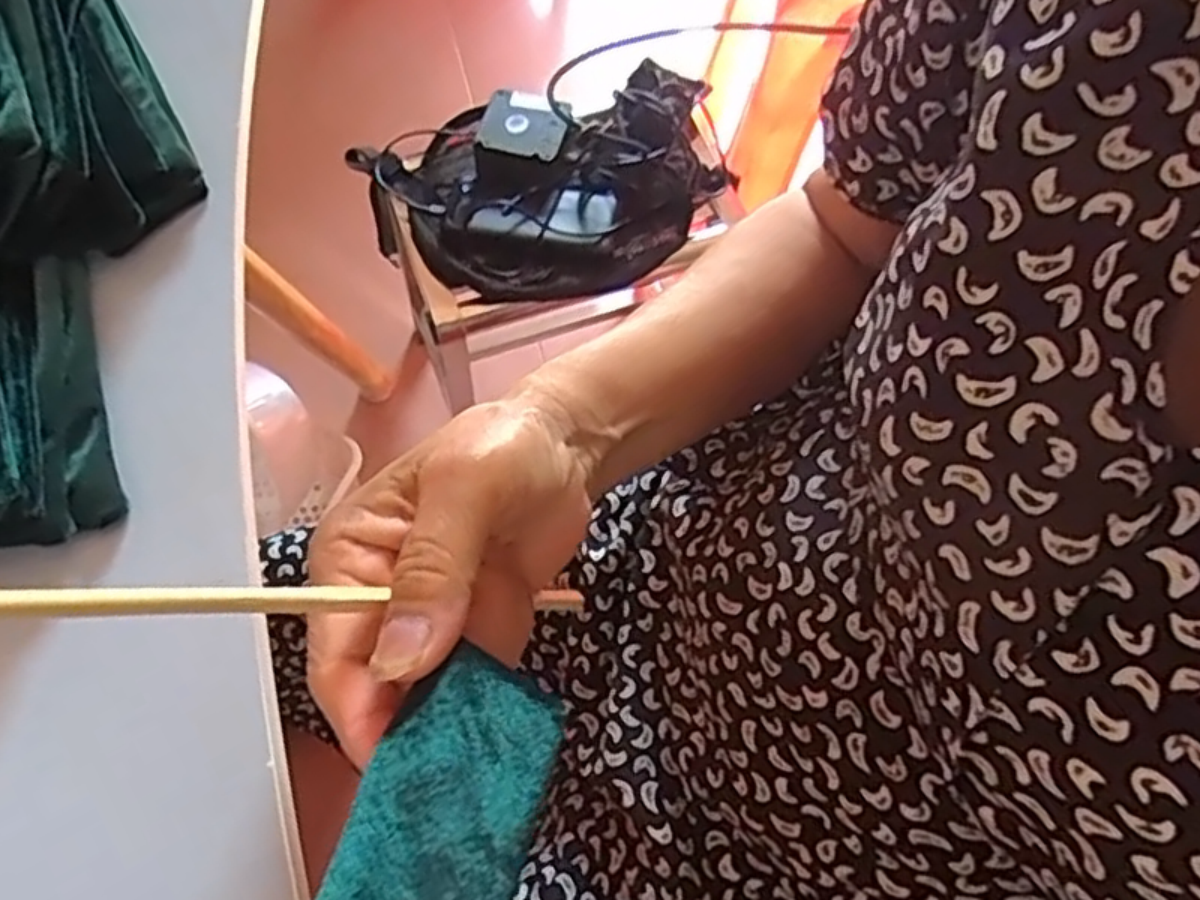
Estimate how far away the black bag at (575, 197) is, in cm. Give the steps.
Edges: (386, 255), (719, 165)
Actual span ≈ 31.6 cm
Apparent span = √((719 − 386)² + (255 − 165)²) = 345 px
Focal length ≈ 930 px
Depth = focal length × actual span ÷ apparent span = 930 × 31.6 ÷ 345 = 85.2 cm
